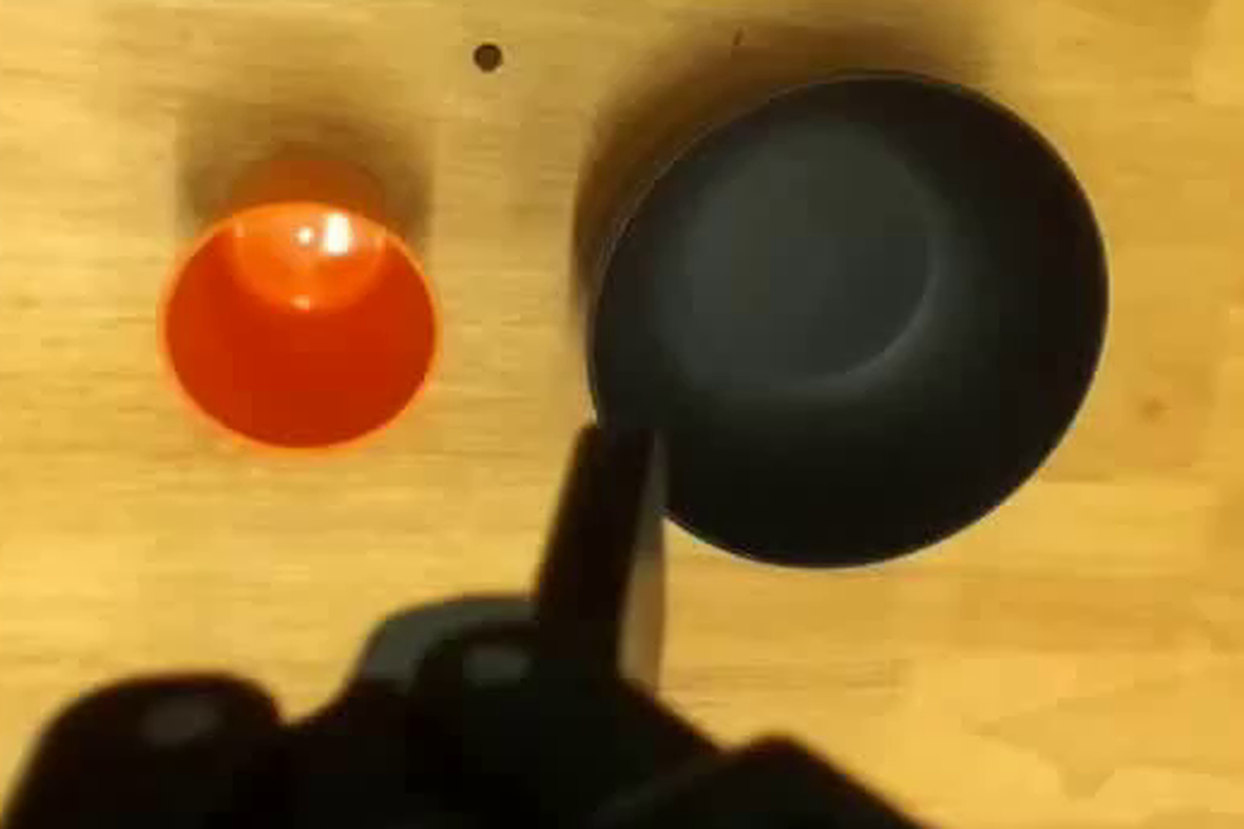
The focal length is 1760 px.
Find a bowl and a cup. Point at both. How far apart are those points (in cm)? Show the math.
Bowl: at (871, 319), depth ≈ 61.8 cm
Cup: at (298, 358), depth ≈ 57.3 cm
Difference across the image ≈ 18.8 cm
Depth difference = 61.8 - 57.3 = 4.5 cm
Straight-line distance = √(difference across the image² + depth difference²) = √(18.8² + 4.5²) = 19.3 cm
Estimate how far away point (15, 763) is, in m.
0.617
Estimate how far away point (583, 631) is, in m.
0.124
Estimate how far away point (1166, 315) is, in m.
0.655
